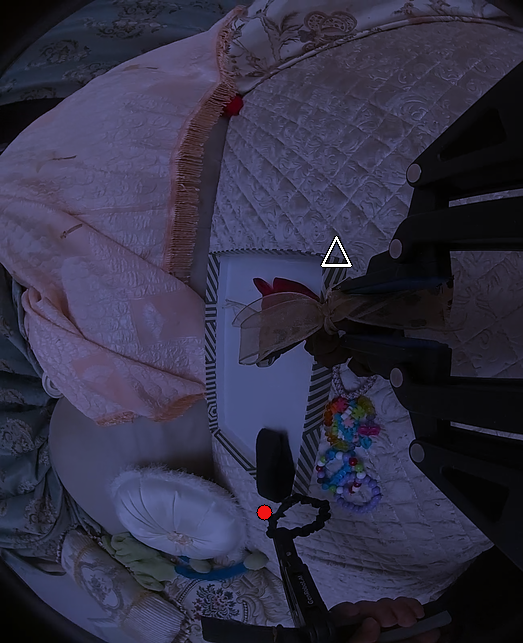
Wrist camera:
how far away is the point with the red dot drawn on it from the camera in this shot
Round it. 40 cm, roughly.
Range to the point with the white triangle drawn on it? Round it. I'd say 24 cm.
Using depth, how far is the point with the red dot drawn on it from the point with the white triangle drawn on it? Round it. The distance is about 50 cm.
